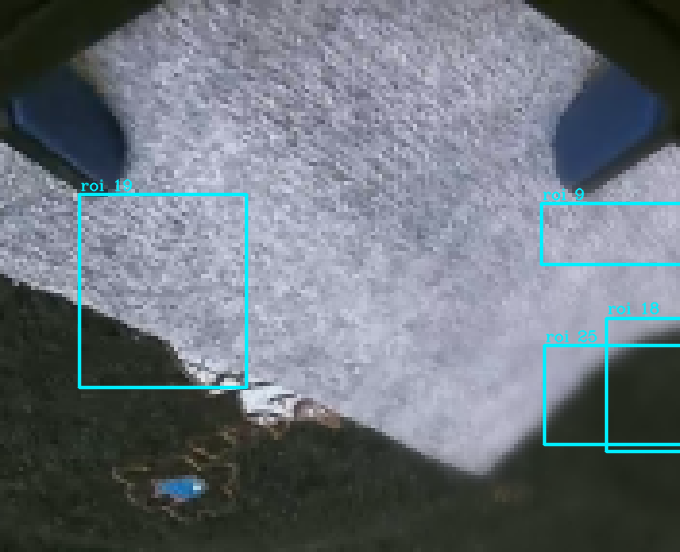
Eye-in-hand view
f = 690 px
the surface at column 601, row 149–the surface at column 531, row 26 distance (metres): 0.024
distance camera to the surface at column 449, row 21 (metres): 0.105
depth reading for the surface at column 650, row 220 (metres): 0.139
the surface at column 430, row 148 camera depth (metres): 0.123
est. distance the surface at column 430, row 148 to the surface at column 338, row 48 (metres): 0.027
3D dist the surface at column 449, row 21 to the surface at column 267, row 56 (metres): 0.029
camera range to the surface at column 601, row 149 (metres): 0.111
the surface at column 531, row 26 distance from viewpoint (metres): 0.106
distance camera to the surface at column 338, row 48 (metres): 0.107
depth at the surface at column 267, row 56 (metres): 0.107
